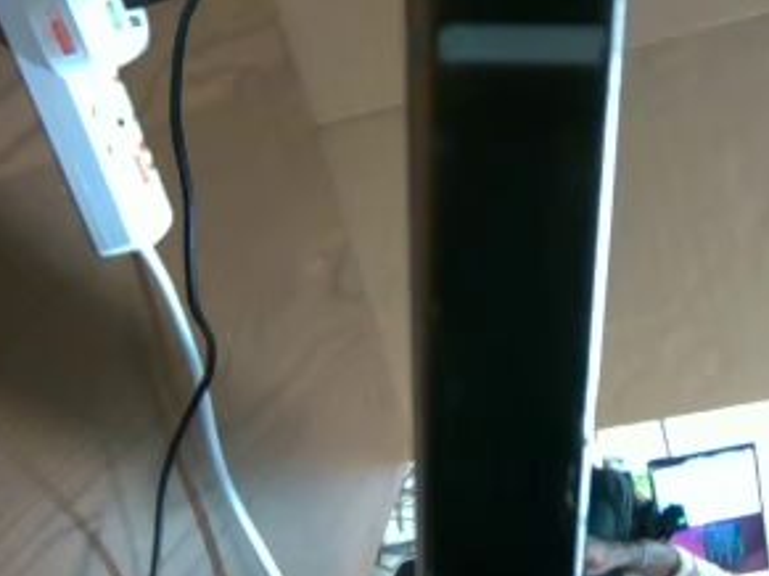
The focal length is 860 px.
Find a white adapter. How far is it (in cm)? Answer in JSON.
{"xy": [77, 35], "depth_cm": 43.9}
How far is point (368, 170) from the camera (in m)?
0.937
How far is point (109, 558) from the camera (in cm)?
45.6
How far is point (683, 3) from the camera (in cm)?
82.9
